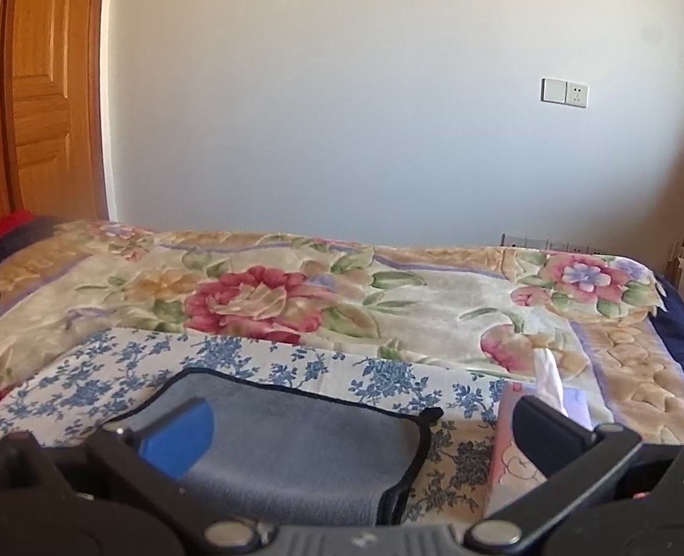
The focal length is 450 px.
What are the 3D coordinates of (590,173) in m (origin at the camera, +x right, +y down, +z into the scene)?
(0.922, -0.399, 1.490)

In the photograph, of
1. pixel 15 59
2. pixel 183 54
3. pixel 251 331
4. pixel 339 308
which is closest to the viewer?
pixel 251 331

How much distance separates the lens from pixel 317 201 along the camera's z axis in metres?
1.802

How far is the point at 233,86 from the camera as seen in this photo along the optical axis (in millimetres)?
1699

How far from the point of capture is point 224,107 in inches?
68.50

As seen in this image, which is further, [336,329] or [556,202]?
[556,202]

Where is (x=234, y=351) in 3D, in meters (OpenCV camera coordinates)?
(-0.147, 0.099, 0.601)

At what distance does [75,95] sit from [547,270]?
1945mm

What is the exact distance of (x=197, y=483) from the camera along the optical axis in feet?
1.158

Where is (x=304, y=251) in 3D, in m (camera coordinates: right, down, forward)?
(-0.081, -0.057, 0.980)

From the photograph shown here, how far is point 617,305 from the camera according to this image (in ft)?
2.481

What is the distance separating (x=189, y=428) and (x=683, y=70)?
1926 mm

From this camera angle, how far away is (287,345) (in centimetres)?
60.6

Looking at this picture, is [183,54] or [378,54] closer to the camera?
[378,54]

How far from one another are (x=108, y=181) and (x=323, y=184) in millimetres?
1072

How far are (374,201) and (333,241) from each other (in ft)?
2.516

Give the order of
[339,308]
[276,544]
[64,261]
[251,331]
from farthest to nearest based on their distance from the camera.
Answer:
1. [64,261]
2. [339,308]
3. [251,331]
4. [276,544]

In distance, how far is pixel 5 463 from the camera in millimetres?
66

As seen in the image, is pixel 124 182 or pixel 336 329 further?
pixel 124 182

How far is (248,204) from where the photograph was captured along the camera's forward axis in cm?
187.6

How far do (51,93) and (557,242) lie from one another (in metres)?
2.142

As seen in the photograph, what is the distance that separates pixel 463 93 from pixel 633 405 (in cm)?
132.2

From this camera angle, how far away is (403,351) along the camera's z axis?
2.002 ft
